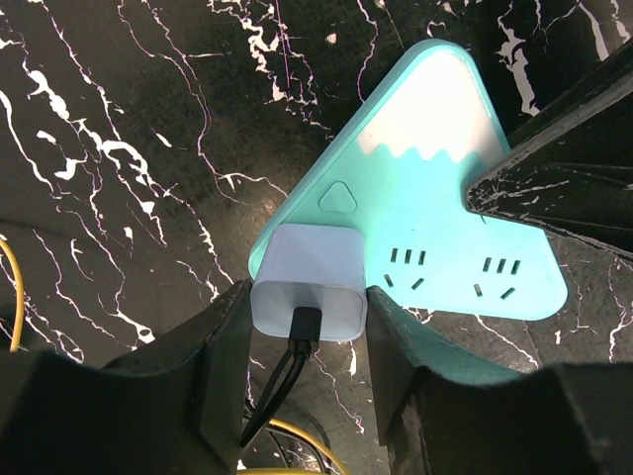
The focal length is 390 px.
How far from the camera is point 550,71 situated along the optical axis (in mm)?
180

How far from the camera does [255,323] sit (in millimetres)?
146

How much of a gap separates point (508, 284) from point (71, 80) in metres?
0.245

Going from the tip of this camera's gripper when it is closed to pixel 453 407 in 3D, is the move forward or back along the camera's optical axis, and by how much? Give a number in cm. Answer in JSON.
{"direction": "back", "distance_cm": 9.1}

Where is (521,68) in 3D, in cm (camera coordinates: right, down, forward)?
(9.6, -8.2, 18.1)

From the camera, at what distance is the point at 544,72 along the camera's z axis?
0.590 feet

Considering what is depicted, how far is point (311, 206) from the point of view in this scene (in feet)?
0.560

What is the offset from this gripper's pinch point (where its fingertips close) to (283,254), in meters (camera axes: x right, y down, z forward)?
(-0.012, -0.014, 0.003)

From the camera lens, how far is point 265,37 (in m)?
0.188

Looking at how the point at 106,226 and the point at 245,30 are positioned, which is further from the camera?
the point at 106,226

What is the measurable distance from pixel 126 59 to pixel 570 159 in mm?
207

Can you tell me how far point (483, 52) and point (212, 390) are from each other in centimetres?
18.6

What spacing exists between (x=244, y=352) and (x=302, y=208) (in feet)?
0.241

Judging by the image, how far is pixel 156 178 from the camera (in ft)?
0.704

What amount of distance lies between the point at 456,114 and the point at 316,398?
0.187 m

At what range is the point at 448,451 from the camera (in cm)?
6.5

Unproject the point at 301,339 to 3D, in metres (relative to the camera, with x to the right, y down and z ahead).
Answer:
(-0.006, 0.034, 0.132)

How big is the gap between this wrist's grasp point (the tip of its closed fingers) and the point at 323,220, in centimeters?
3.7

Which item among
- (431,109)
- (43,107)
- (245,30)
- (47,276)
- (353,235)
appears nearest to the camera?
(431,109)

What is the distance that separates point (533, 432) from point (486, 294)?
147 millimetres

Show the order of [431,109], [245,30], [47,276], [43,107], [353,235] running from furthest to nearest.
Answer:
[47,276] → [43,107] → [245,30] → [353,235] → [431,109]

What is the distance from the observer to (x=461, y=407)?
0.055 m

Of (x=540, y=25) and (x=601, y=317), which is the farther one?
(x=601, y=317)

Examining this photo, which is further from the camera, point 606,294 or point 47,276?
point 47,276

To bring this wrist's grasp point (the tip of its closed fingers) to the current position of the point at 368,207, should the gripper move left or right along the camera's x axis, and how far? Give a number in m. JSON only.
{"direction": "right", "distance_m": 0.024}

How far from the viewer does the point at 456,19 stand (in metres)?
0.178

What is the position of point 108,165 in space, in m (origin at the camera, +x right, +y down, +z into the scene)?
(-0.118, -0.042, 0.216)
